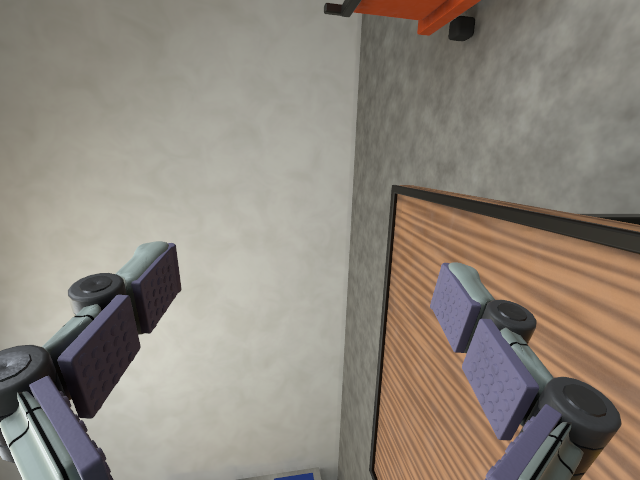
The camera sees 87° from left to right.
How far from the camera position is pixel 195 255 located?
3911 millimetres

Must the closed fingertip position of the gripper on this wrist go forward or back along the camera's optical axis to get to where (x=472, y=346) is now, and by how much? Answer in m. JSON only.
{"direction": "back", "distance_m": 0.030}

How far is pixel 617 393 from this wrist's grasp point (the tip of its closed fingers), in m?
0.393

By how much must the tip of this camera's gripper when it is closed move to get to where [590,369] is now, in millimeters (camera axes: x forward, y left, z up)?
(228, -301, -127)

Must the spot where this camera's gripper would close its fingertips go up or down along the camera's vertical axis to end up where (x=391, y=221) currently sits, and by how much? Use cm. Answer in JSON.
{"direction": "up", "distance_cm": 6.2}

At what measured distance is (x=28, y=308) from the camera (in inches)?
145.52

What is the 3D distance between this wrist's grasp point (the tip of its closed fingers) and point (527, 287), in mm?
423

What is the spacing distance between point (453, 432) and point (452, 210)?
41.3cm

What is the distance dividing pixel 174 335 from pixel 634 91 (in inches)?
173.98

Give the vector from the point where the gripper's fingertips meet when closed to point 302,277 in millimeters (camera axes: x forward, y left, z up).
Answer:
(4094, 217, -459)

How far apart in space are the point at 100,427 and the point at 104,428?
0.048 metres

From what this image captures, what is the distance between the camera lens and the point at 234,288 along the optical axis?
13.438 ft

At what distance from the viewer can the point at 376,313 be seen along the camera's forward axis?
3.363 metres

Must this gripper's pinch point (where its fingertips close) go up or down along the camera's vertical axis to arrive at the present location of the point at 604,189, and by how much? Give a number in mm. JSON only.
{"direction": "up", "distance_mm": 190}

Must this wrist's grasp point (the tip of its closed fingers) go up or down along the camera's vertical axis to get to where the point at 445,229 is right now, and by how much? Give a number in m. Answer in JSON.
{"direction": "up", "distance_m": 0.035}

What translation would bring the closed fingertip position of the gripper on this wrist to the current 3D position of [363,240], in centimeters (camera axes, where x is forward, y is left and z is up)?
(358.5, -48.8, 0.9)

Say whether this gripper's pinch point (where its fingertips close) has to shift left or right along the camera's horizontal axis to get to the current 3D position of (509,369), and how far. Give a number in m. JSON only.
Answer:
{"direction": "right", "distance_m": 0.055}

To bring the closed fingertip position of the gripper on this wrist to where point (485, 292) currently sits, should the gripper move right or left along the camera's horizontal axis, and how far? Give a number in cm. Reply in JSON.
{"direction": "right", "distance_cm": 6.3}

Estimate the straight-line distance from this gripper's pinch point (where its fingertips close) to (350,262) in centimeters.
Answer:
412.7

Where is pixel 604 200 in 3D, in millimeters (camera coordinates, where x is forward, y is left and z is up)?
(1166, -990, 137)
